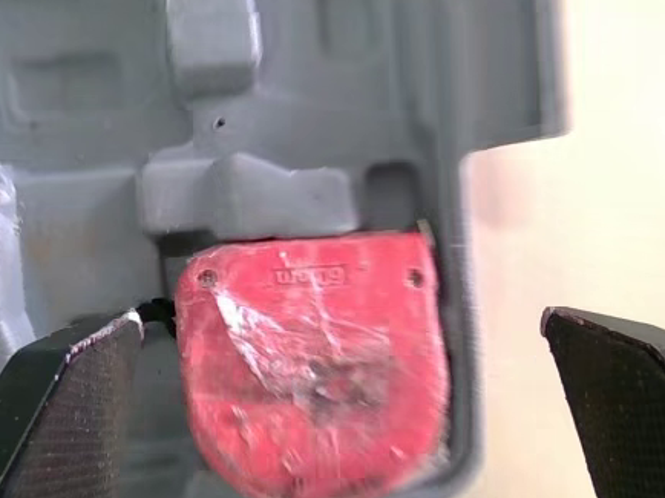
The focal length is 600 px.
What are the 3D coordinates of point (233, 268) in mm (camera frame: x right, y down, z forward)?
(-21, 4, 126)

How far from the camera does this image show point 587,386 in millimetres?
90

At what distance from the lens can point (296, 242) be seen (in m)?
0.13

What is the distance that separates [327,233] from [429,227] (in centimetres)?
2.5

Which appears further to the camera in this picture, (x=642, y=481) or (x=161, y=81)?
(x=161, y=81)

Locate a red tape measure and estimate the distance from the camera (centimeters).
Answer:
(316,366), 12.3 centimeters

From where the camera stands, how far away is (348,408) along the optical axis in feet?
0.40

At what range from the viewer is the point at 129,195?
5.38 inches

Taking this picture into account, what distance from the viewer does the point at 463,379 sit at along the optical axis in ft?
0.45

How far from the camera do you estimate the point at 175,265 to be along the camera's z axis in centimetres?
13.7

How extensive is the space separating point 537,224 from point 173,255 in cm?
9.1

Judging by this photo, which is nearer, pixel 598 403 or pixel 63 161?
pixel 598 403

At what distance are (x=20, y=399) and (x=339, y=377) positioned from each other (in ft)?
0.23

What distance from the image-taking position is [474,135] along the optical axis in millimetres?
135

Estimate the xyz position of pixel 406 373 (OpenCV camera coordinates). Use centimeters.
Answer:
(1.6, 2.6, 12.8)

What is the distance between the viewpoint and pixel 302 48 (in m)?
0.14

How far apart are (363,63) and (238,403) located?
83 millimetres

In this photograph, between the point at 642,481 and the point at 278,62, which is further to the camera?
the point at 278,62
